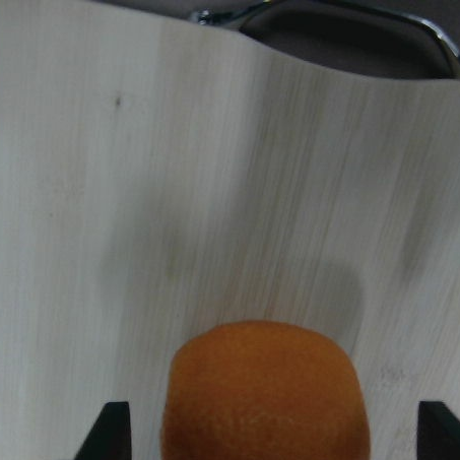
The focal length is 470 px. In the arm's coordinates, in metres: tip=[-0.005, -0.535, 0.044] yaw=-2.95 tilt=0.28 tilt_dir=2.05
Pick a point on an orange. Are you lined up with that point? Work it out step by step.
Orange: at (265, 411)
Spot straight below the gripper: (257, 358)
Offset right in the picture ≈ -0.006 m
Offset up in the picture ≈ 0.018 m (measured in the arm's xy plane; from this camera angle, the point appears below the landing spot)
Picture right, in the arm's axes = (cos(yaw), sin(yaw)) = (cos(-2.95), sin(-2.95)) = (-0.982, -0.190)
Picture up, in the arm's axes = (-sin(yaw), cos(yaw)) = (0.190, -0.982)
Move = offset right × picture right + offset up × picture up = -0.006 × (-0.982, -0.190) + 0.018 × (0.190, -0.982) = (0.009, -0.017) m
Goal = tip + move = (-0.005, -0.535) + (0.009, -0.017) = (0.004, -0.552) m
Length of the move = √(0.009² + (-0.017)²) = 0.019 m
Lined up (within 0.02 m)? 0.019 < 0.02, so yes
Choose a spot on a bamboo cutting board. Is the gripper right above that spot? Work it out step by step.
Bamboo cutting board: at (191, 178)
Spot straight below the gripper: (257, 358)
Offset right in the picture ≈ -0.024 m
Offset up in the picture ≈ 0.076 m
Picture right, in the arm's axes = (cos(yaw), sin(yaw)) = (cos(-2.95), sin(-2.95)) = (-0.982, -0.190)
Picture up, in the arm's axes = (-sin(yaw), cos(yaw)) = (0.190, -0.982)
Move = offset right × picture right + offset up × picture up = -0.024 × (-0.982, -0.190) + 0.076 × (0.190, -0.982) = (0.038, -0.070) m
Goal = tip + move = (-0.005, -0.535) + (0.038, -0.070) = (0.033, -0.605) m
Length of the move = √(0.038² + (-0.070)²) = 0.080 m
Lined up (within 0.02 m)? 0.080 ≥ 0.02, so no
